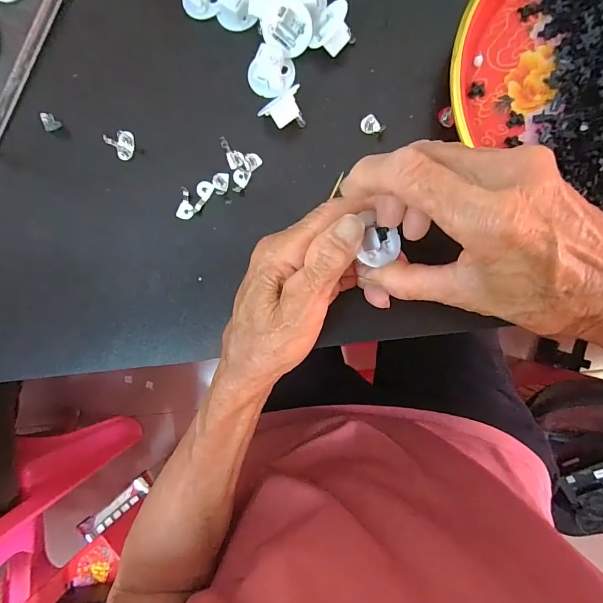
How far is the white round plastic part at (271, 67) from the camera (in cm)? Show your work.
Edges: (267, 44), (268, 98)
Actual span ≈ 3.7 cm
Span in the image = √((268 − 267)² + (98 − 44)²) = 54 px
Focal length ≈ 390 px
Depth = focal length × actual span / span in the image = 390 × 3.7 / 54 = 26.7 cm
